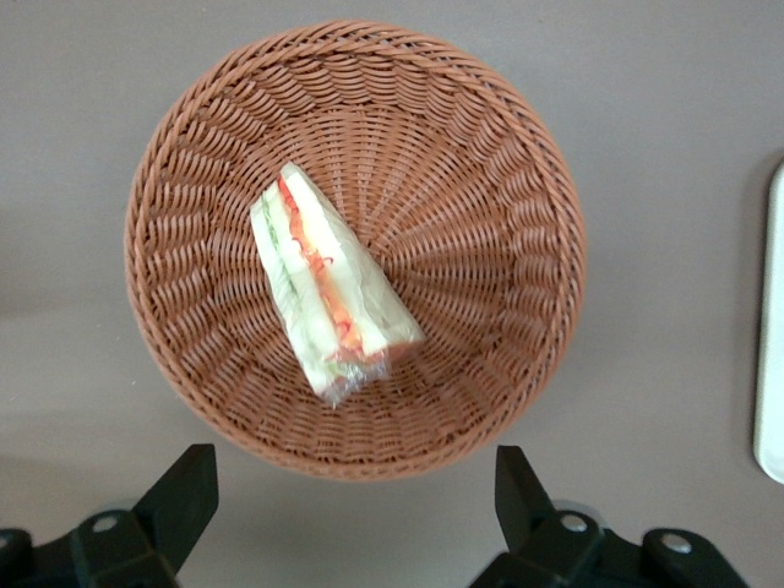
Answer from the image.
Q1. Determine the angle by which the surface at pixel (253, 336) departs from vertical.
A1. 86 degrees.

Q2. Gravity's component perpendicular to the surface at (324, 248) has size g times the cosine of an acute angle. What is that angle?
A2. 43 degrees.

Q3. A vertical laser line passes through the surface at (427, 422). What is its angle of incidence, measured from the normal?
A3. 59 degrees.

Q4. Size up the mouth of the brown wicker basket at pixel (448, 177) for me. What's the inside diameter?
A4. 27 cm.

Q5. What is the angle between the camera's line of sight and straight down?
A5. 13 degrees.

